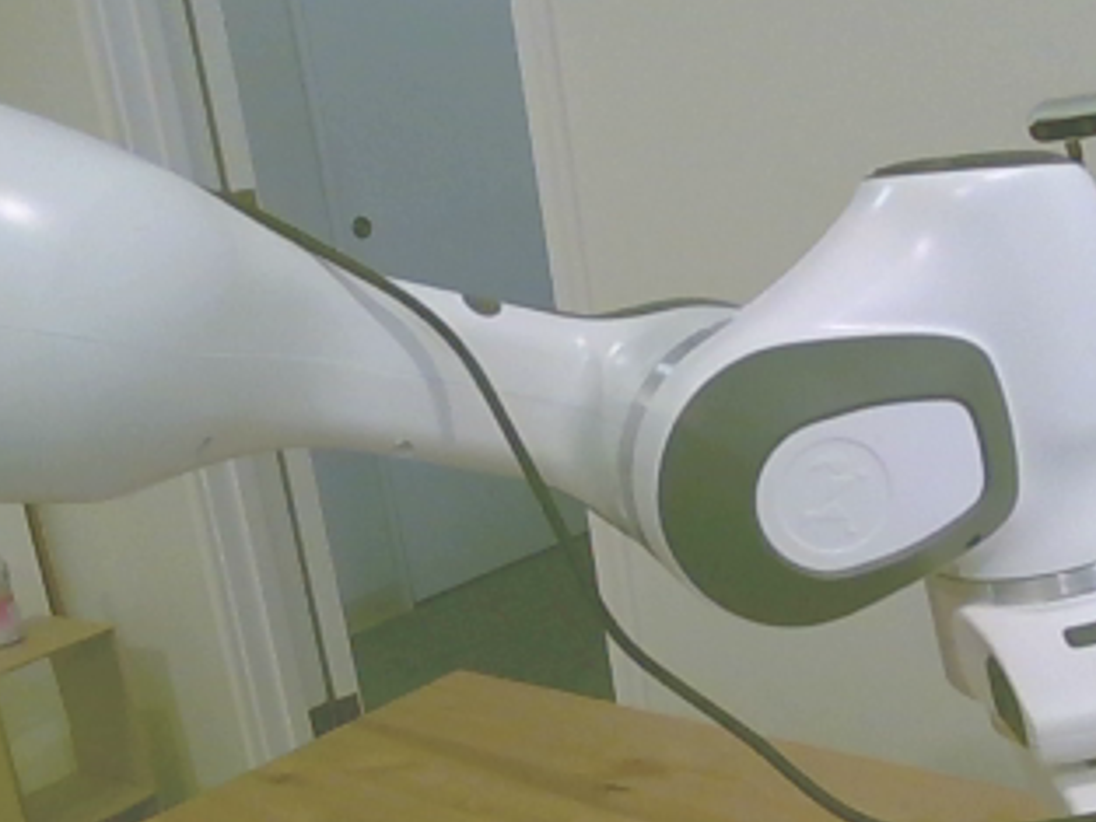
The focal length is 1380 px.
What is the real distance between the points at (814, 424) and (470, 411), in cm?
14.8
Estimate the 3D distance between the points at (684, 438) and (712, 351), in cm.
3.1
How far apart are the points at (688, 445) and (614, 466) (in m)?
0.065
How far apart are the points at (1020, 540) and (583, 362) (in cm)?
16.8
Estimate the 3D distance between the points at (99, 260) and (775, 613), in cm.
20.7
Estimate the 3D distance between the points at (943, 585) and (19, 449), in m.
0.280
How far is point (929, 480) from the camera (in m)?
0.396
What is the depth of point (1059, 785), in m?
0.412
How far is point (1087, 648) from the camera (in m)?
0.418
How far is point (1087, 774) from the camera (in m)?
0.407
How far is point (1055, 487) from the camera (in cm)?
42.6
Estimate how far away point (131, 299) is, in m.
0.349
